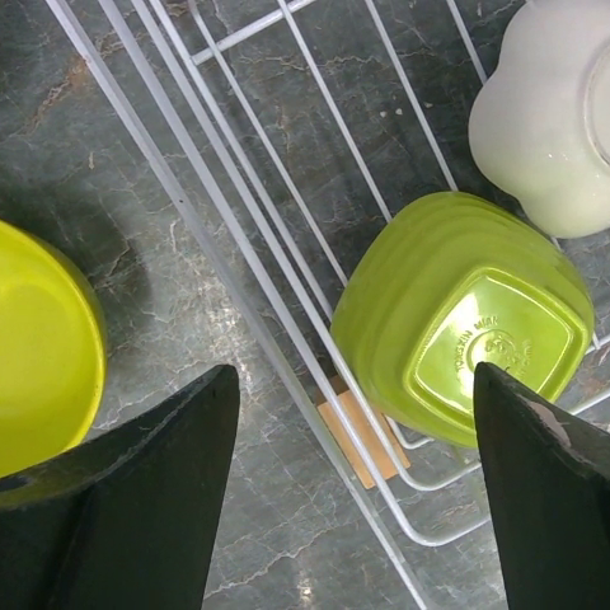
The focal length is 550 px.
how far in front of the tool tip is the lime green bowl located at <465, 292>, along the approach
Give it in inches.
1.8 in
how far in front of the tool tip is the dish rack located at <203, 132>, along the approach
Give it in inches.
5.1 in
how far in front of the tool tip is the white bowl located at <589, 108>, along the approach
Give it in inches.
3.6 in
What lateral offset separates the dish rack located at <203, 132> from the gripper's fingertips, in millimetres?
Left by 65 mm
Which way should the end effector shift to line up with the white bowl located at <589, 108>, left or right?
Right
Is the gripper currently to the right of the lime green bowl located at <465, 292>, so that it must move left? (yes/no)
No
